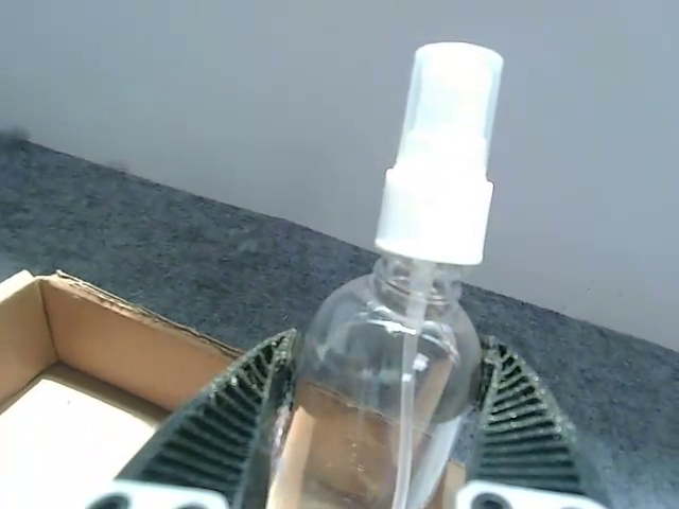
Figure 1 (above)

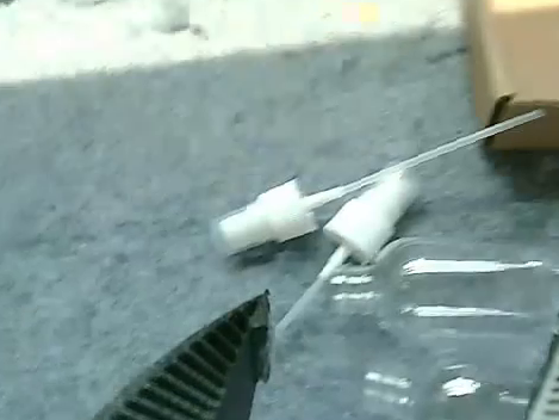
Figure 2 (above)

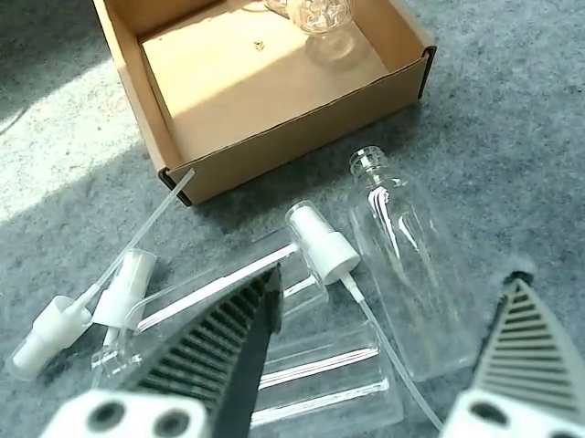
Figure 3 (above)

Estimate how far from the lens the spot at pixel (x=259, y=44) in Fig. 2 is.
271 mm
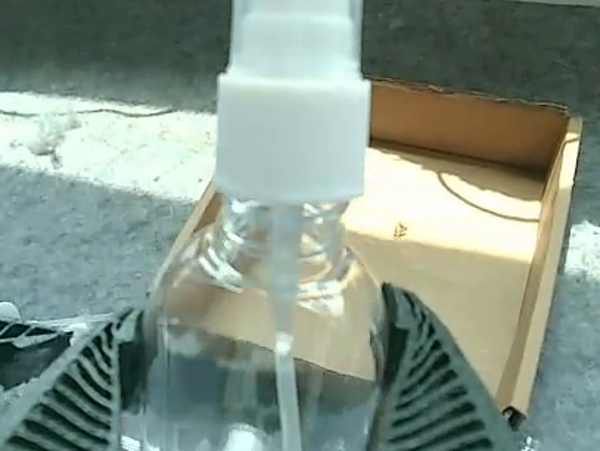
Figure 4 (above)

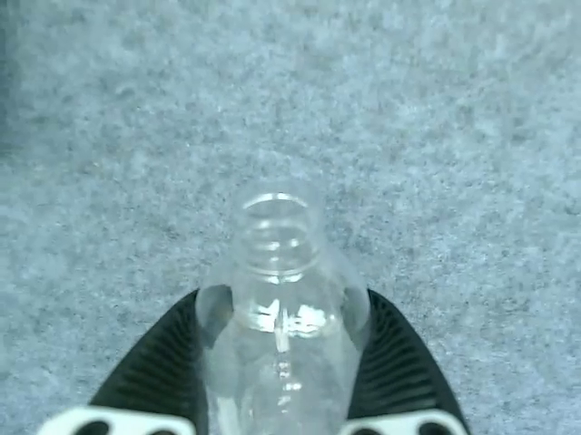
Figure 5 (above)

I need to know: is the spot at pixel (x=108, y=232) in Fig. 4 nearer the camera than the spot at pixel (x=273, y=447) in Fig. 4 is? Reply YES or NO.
NO
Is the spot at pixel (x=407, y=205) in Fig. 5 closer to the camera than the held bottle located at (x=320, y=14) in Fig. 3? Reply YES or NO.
YES
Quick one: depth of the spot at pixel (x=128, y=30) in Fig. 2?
287 mm
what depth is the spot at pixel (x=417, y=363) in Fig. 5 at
89 mm
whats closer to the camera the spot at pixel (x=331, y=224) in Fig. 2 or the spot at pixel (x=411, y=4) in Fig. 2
the spot at pixel (x=331, y=224) in Fig. 2
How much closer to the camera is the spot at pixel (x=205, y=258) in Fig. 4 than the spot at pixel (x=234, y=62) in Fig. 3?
161 mm
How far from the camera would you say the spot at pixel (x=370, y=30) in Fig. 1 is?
219 mm
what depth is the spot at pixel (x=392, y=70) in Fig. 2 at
254 mm
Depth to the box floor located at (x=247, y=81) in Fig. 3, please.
267 mm
